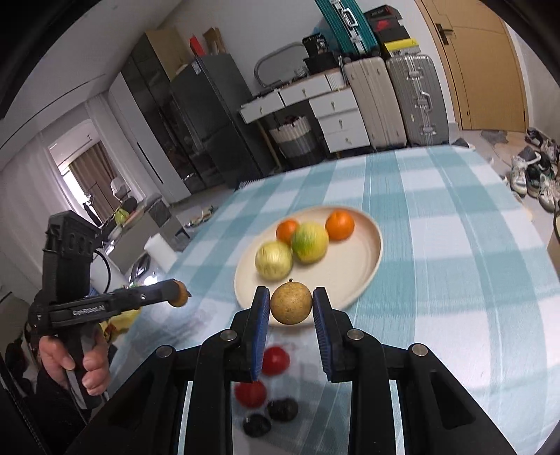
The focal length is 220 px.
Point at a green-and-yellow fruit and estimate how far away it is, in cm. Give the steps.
Position in the image: (310, 239)
Endpoints: (310, 221), (310, 263)
Span in the image = 263 - 221 = 42 px
Real span ≈ 5.0 cm
Distance = focal length × real span / span in the image = 220 × 5.0 / 42 = 26.2 cm
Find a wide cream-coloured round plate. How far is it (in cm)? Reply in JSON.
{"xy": [349, 266], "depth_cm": 24.0}
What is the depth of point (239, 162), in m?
2.279
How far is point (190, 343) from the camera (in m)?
0.236
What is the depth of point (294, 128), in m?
1.756
